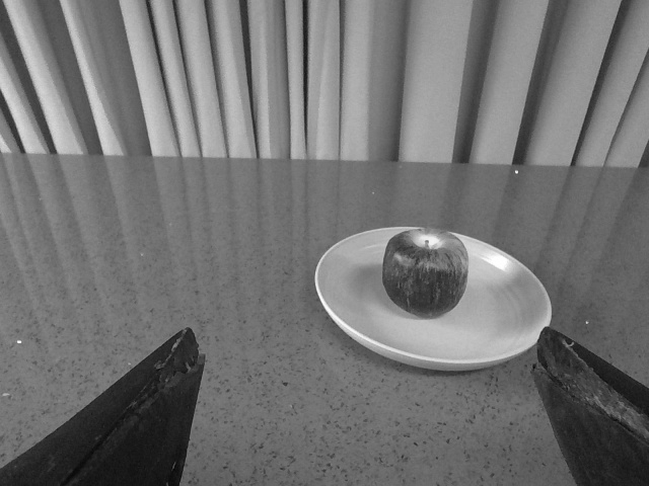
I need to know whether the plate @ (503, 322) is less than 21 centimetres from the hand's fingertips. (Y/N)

N.

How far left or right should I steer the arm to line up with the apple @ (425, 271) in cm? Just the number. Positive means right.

6.7

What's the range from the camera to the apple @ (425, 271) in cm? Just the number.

30.2

